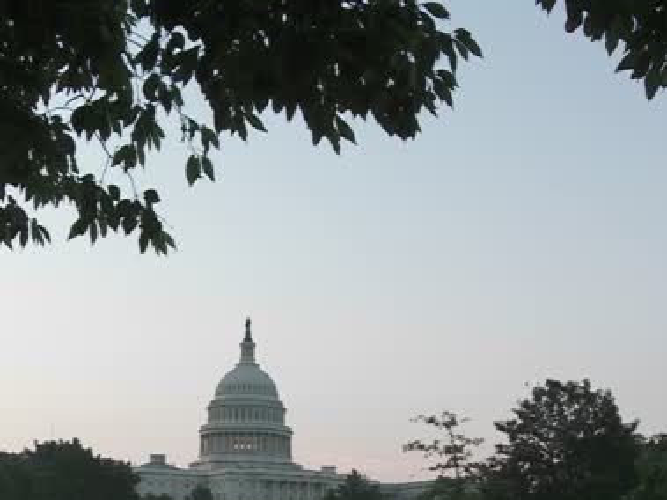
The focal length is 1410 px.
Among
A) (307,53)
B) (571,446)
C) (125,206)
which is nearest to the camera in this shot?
(307,53)

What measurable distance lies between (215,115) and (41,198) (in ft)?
11.4

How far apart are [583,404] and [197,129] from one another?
6155 centimetres

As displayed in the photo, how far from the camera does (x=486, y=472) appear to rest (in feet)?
217

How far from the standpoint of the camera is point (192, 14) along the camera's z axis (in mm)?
8028

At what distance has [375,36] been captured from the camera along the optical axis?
26.5 ft

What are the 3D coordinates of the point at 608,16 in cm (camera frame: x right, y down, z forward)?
(136, -115, 707)

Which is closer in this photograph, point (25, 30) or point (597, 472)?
point (25, 30)

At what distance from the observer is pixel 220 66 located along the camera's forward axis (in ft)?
26.4

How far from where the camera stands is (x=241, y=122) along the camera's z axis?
878 centimetres

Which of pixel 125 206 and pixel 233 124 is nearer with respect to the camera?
pixel 233 124

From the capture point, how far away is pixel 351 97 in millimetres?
8109

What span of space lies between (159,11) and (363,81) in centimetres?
124

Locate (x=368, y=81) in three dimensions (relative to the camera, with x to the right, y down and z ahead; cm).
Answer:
(20, -97, 815)

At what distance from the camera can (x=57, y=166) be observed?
940 centimetres

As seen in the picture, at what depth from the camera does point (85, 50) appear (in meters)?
8.07

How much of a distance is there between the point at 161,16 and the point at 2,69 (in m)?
1.05

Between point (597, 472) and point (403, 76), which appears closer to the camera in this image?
point (403, 76)

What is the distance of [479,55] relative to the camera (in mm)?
8501

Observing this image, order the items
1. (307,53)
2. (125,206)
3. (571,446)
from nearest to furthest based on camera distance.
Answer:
(307,53)
(125,206)
(571,446)

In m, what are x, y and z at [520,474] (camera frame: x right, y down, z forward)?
(8.80, 10.60, 67.57)

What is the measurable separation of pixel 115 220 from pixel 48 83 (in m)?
1.56

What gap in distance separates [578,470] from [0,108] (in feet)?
207
